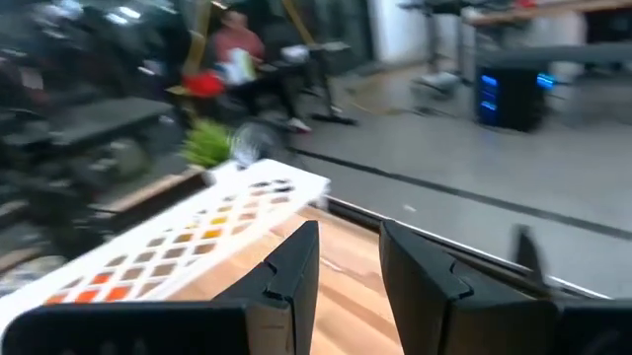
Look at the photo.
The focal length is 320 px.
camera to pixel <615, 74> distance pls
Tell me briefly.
About 2.99 metres.
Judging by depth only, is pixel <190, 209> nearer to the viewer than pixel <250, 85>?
Yes.
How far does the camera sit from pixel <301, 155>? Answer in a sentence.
It's 2.87 metres away.
